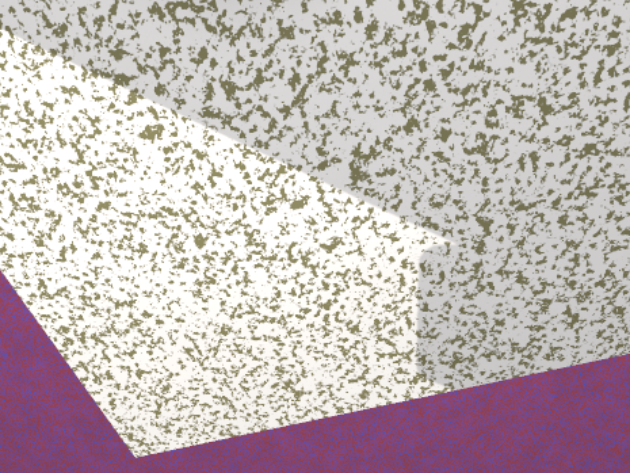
[INFO] sensor-to-pixel x=409, y=124 distance: 24.8 cm
[INFO] camera range to pixel x=412, y=113: 24.6 cm
[INFO] sensor-to-pixel x=529, y=243 distance: 27.9 cm
[INFO] pixel x=550, y=384 distance from viewpoint: 141.5 cm
[INFO] camera-to-pixel x=251, y=133 distance: 24.9 cm
[INFO] pixel x=179, y=423 camera range: 33.7 cm
